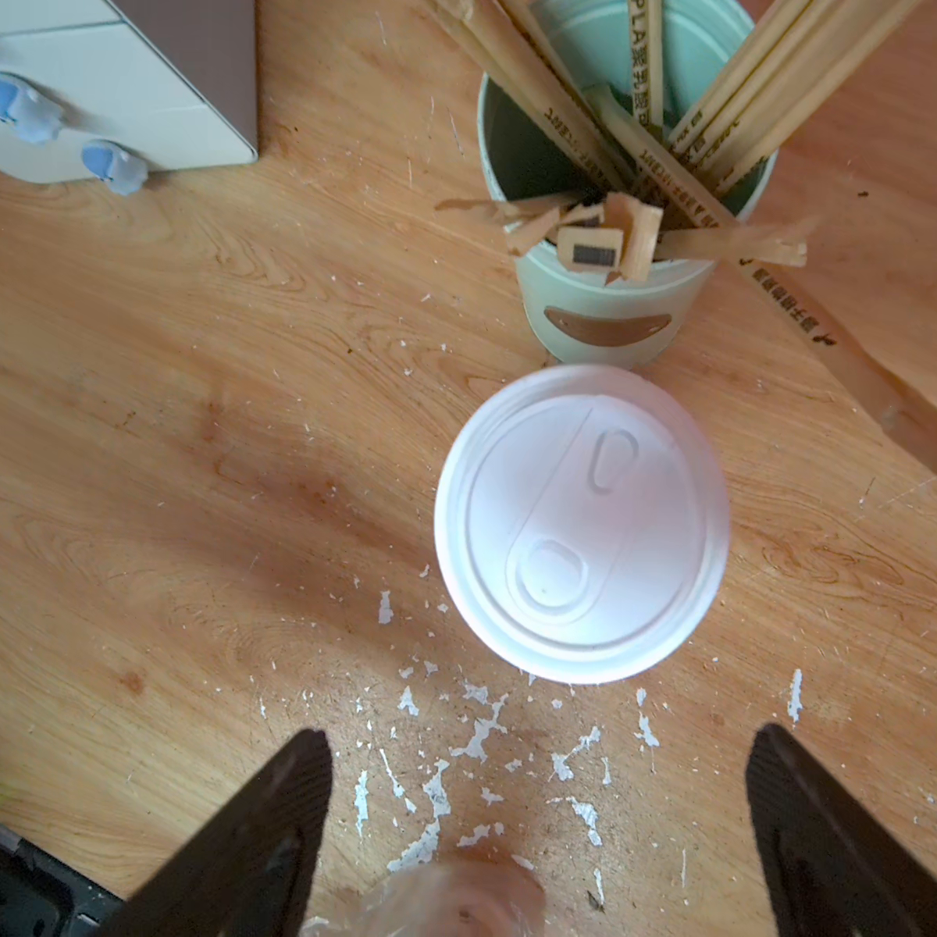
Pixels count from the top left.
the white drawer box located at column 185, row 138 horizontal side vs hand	Left
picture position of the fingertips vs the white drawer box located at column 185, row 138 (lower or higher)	Lower
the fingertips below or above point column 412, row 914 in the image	Above
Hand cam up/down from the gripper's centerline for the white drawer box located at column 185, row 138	Up
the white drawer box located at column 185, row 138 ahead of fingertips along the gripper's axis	0.312 meters
